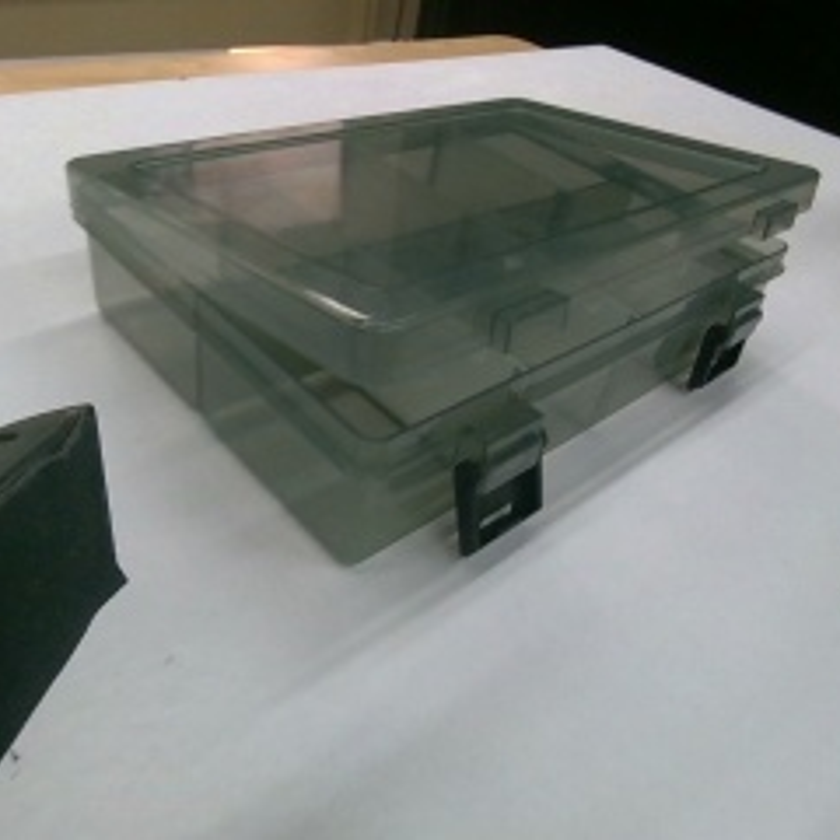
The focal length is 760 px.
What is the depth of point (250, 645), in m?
0.16
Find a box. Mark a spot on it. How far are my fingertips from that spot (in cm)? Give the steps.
Where the fingertips would meet: at (469, 434), depth ≈ 11.2 cm
Box: at (544, 288), depth ≈ 17.5 cm
Ahead = object depth − fingertip depth = 17.5 − 11.2 = 6.3 cm
Right of the fingertips ≈ 2.3 cm
Down from the fingertips ≈ -3.2 cm
Distance = √(ahead² + right² + down²) = √(6.3² + 2.3² + (-3.2)²) = 7.4 cm
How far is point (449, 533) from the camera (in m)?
0.19
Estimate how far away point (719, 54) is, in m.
1.10
